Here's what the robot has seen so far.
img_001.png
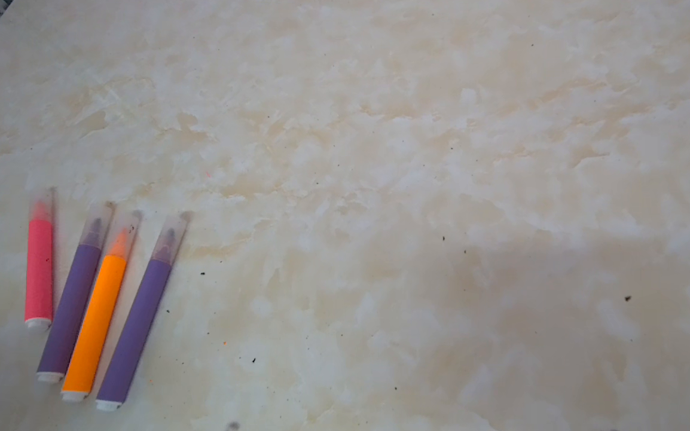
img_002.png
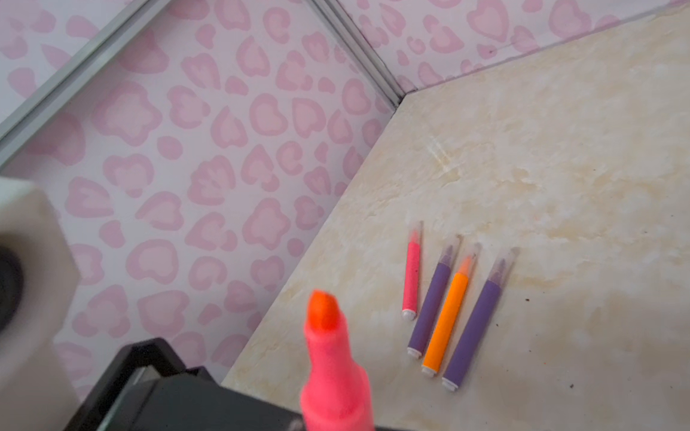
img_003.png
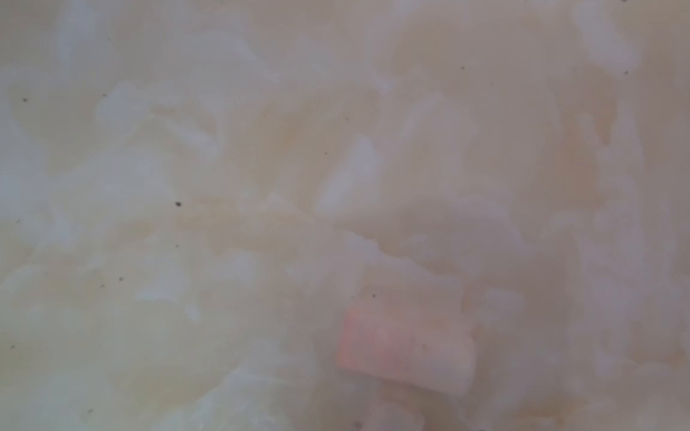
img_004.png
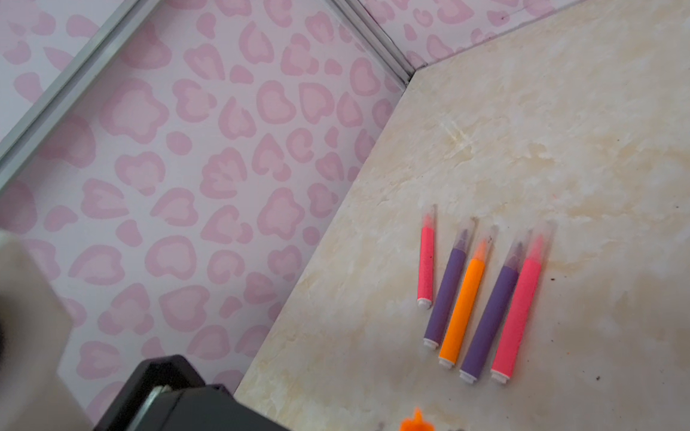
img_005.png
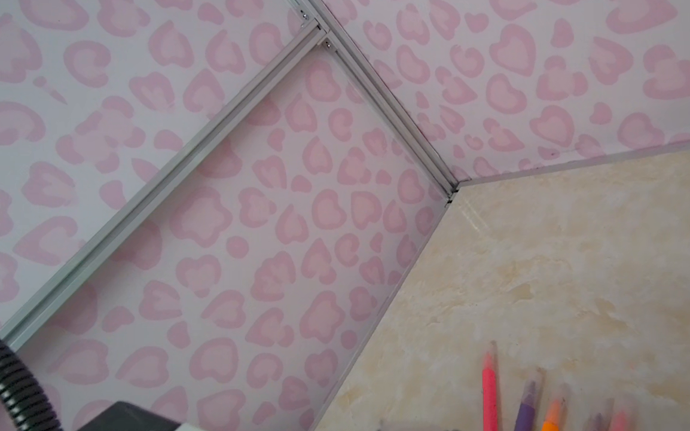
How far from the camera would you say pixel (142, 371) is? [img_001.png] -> 11.9 in
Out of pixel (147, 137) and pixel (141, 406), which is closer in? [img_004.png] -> pixel (141, 406)
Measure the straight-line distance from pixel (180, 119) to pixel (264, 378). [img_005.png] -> 16.4 in
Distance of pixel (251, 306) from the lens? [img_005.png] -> 27.7 in
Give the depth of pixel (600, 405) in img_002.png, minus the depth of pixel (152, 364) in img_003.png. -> 4.8 in
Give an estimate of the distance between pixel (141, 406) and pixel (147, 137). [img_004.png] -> 23.9 in
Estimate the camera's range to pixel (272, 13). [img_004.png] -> 29.5 in
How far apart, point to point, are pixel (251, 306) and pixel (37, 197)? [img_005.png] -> 12.3 in
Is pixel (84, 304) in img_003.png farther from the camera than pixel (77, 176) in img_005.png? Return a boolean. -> false
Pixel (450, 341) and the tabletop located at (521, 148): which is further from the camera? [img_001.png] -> the tabletop located at (521, 148)
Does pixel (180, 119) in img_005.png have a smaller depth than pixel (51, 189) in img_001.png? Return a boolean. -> false
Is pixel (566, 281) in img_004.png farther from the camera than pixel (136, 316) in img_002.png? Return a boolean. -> false
